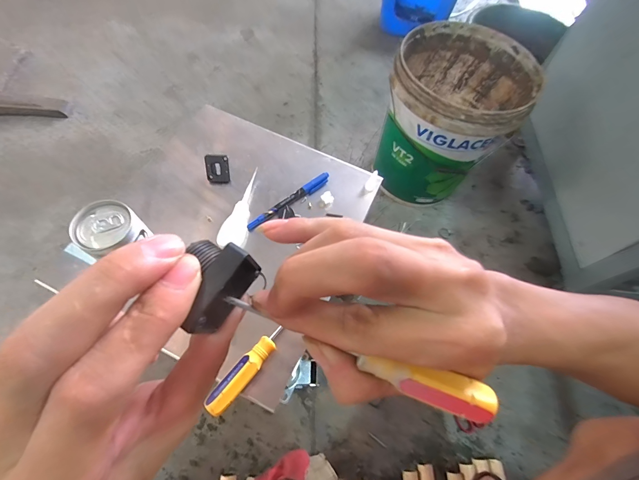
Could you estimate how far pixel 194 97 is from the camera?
1061 millimetres

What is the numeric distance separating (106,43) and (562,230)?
1.68 metres

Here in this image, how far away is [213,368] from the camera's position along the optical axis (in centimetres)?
13.4

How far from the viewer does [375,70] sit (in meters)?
1.17

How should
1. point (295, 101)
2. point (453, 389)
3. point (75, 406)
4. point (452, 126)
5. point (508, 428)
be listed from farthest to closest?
1. point (295, 101)
2. point (508, 428)
3. point (452, 126)
4. point (453, 389)
5. point (75, 406)

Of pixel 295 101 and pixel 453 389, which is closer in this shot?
pixel 453 389

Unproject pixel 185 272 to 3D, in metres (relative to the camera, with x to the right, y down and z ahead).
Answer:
(-0.047, 0.012, 0.107)

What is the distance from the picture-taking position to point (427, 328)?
0.378 feet

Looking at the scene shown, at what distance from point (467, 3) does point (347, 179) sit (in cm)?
171.0

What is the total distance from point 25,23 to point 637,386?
6.514 feet

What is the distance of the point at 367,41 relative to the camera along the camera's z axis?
125.2 centimetres

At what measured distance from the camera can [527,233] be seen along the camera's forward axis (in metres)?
0.86

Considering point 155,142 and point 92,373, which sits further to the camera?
point 155,142

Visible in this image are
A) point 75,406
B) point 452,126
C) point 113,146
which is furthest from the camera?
point 113,146

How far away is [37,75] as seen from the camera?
1065 millimetres

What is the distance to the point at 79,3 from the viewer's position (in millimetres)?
1331

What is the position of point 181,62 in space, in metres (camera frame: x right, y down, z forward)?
(-0.524, -0.671, 1.147)

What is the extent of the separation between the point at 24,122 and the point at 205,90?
0.56 m

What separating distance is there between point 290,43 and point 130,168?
31.91 inches

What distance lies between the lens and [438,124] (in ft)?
1.97

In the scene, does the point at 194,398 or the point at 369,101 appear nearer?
the point at 194,398

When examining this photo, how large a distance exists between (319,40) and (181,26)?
0.58 m

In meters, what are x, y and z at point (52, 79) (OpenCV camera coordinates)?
(-0.934, -0.562, 1.061)
